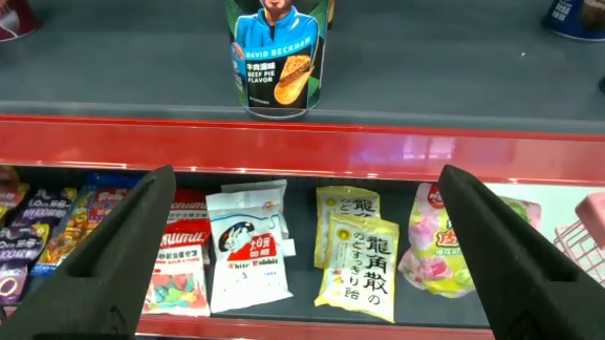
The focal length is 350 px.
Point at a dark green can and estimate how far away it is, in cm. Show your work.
Pixel: (275, 58)
Opposite edges: (232, 59), (323, 59)
Size in the image = 323 − 232 = 91 px
Physical size ≈ 6.2 cm
Depth = focal length × physical size ÷ size in the image = 350 × 6.2 ÷ 91 = 23.8 cm
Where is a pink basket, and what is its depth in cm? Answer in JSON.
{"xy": [589, 241], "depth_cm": 49.5}
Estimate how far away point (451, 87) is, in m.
0.286
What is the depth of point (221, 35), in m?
0.355
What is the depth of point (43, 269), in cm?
61.5
